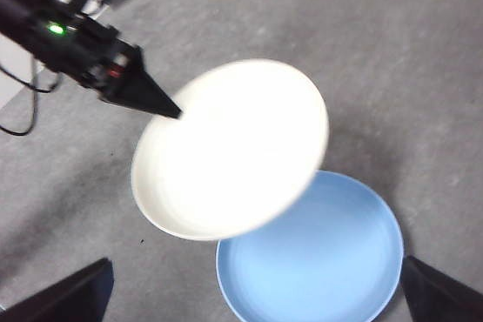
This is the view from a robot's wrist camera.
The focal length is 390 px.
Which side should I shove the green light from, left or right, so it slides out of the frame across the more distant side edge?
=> Left.
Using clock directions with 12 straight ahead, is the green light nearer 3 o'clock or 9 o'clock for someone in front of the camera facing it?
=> 3 o'clock.
